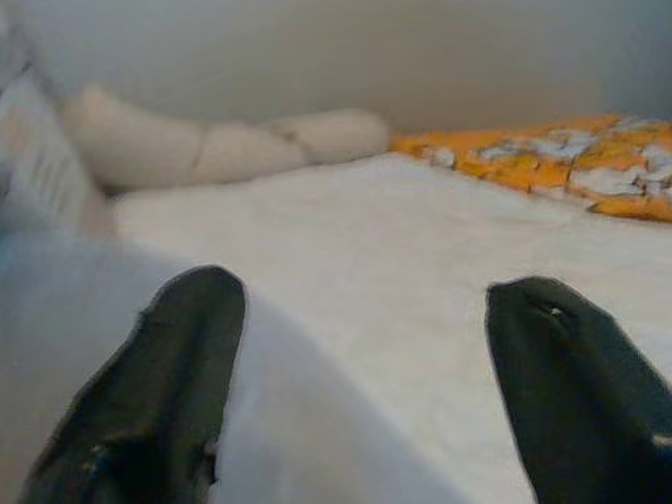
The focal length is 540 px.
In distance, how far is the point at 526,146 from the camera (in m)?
1.266

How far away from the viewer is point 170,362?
0.070 meters

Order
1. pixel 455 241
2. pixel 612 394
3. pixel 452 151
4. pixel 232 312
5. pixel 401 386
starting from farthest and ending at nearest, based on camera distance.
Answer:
pixel 452 151 > pixel 455 241 > pixel 401 386 > pixel 232 312 > pixel 612 394

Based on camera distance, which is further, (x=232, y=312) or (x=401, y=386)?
(x=401, y=386)

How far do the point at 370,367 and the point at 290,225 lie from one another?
0.389 metres

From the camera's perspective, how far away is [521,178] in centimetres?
104.2

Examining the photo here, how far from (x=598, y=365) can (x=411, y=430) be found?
389mm

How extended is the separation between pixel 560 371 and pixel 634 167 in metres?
1.170

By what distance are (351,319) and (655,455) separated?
1.782 ft

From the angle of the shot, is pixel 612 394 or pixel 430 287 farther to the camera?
pixel 430 287

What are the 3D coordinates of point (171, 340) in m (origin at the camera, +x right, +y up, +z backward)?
(-0.023, -0.012, -0.074)

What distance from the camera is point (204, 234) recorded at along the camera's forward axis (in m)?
0.826

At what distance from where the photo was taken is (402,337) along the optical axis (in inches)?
22.47

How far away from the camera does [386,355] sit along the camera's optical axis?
1.766 feet

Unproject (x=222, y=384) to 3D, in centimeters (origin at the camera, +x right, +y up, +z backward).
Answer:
(-1.8, -2.1, -8.4)

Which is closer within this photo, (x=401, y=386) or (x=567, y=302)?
(x=567, y=302)

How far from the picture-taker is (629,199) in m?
0.892

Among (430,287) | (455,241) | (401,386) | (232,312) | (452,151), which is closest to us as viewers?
(232,312)

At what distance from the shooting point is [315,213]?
900 mm

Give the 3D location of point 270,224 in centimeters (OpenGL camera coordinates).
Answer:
(-10.6, 4.3, -86.5)

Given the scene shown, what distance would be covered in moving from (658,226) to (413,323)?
19.54 inches

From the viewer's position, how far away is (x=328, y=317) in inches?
23.84

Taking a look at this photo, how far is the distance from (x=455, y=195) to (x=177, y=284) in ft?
3.050
